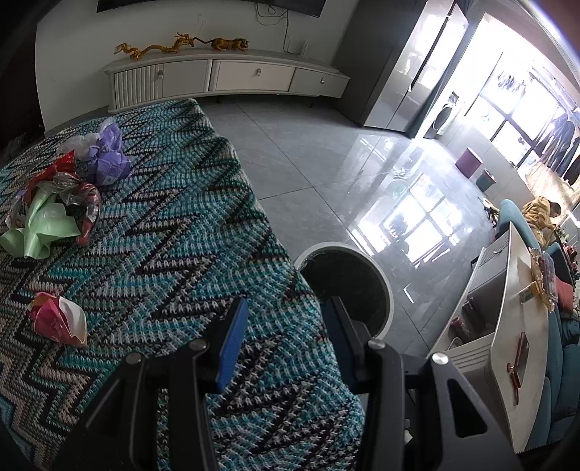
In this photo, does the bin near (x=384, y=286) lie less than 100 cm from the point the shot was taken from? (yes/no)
yes
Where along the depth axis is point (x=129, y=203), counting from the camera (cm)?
17.3 cm
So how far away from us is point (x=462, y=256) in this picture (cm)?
112.7 cm
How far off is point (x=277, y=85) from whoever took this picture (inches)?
50.5 in
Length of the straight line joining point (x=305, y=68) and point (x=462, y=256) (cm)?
169.6 cm
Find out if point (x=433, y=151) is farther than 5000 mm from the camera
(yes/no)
no
